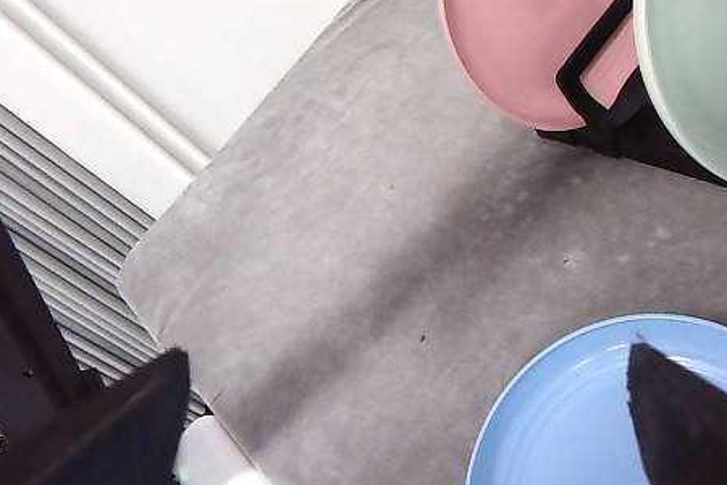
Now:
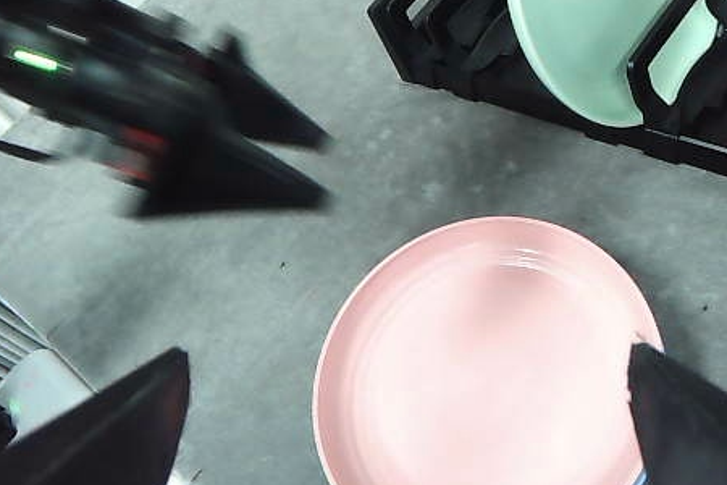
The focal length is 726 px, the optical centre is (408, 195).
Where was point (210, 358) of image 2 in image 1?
[355, 435]
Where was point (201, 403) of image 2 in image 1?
[348, 484]
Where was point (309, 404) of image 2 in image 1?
out of view
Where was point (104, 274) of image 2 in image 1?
[259, 341]
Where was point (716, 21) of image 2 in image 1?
out of view
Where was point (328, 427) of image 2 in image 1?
out of view
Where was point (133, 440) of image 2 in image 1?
on the gripper
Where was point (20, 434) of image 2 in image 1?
out of view
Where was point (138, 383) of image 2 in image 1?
on the gripper
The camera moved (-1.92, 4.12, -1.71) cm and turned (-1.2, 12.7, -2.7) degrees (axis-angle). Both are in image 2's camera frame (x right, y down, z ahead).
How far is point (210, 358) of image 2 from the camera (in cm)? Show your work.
In image 1: (355, 435)
Lens distortion: small
Without the rotation = (355, 435) rotated by (1.2, -12.7, 2.7) degrees = (177, 422)
Shift in y = 422 − 358 = 64 px
Pixels from centre = 422 − 195 = 227 px
Depth = (focal length × move down − pixels from centre × move ahead) / shift = (726 × 4.12 − 227 × (-1.71)) / 64 = (2991.12 − (-388.17)) / 64 = 3379.29 / 64 = 52.8 cm
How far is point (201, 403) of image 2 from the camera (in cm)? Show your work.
In image 1: (348, 484)
Lens distortion: small
Without the rotation = (348, 484) rotated by (1.2, -12.7, 2.7) degrees = (167, 472)
Shift in y = 472 − 403 = 69 px
Pixels from centre = 472 − 195 = 277 px
Depth = (focal length × move down − pixels from centre × move ahead) / shift = (726 × 4.12 − 277 × (-1.71)) / 69 = (2991.12 − (-473.67)) / 69 = 3464.79 / 69 = 50.2 cm
